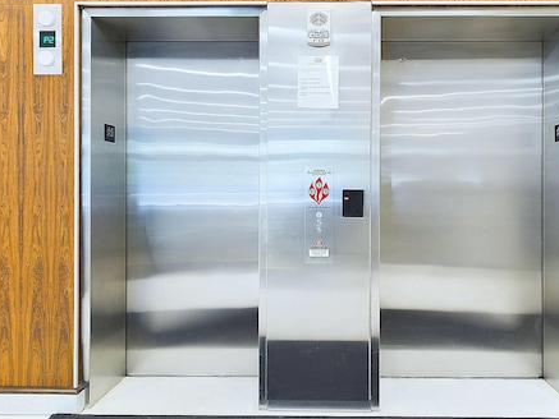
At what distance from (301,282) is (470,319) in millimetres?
1337

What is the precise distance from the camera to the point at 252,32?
2.95 meters

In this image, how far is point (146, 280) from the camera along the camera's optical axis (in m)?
3.33

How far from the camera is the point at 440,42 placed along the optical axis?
2992mm

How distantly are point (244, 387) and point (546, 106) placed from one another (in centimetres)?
276

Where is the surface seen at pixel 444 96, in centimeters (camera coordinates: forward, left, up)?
(302, -115, 79)

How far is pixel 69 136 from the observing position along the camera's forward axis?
8.99ft

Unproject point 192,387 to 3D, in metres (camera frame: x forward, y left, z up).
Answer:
(3.12, 0.56, -1.16)

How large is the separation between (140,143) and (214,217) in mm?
729

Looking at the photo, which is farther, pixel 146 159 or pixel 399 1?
pixel 146 159

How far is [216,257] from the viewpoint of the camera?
10.7ft

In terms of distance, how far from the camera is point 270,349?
8.78 ft

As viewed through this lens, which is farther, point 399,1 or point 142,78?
point 142,78

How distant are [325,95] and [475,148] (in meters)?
1.22

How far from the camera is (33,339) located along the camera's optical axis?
282 centimetres

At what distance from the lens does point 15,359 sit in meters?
2.84

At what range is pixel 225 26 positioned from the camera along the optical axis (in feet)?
9.27

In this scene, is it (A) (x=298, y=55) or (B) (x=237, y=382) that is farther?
(B) (x=237, y=382)

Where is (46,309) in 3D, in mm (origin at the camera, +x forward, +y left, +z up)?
(2809, 1322, -570)

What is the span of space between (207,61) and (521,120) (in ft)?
7.28

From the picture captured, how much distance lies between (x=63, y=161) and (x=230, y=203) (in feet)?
3.44
